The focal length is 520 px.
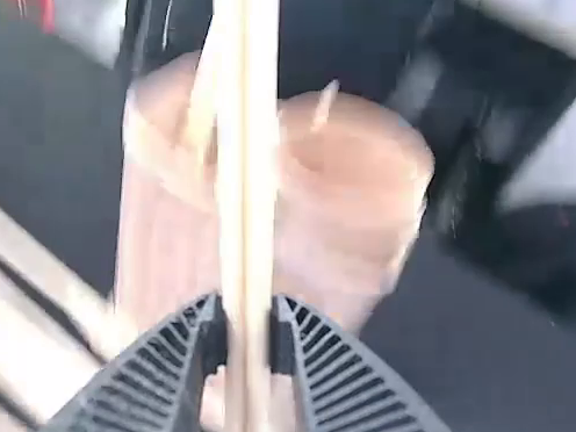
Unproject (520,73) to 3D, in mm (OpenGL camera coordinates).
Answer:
(645, 394, -1448)

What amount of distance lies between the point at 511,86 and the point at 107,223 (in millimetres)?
1360

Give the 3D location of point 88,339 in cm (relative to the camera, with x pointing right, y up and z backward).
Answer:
(-12.9, -8.0, -34.3)

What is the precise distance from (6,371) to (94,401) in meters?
0.273

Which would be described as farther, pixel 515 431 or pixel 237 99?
pixel 515 431

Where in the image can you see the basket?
(324,237)

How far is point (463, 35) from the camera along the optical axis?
1419 millimetres

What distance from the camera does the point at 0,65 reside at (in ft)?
1.684

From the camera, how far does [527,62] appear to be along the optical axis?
1429 mm

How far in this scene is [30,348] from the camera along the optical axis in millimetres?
330

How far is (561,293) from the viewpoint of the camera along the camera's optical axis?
1.238 metres

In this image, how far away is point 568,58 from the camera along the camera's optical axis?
54.77 inches

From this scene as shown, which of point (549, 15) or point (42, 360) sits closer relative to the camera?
point (42, 360)

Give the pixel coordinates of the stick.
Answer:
[243, 173]

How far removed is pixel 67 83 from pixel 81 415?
500mm

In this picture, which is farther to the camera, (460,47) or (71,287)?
(460,47)

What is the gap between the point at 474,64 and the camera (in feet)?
4.773

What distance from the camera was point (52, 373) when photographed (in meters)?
0.323
